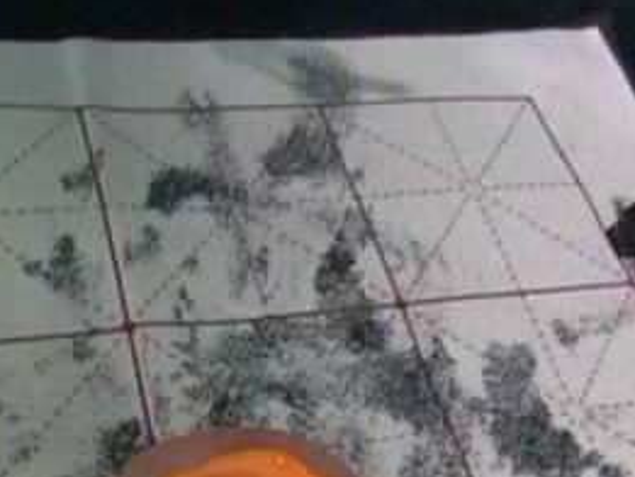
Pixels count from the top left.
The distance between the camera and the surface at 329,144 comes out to thirty-nine centimetres.
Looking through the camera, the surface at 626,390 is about thirty-five centimetres away.
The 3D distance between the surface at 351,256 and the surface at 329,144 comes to six centimetres.
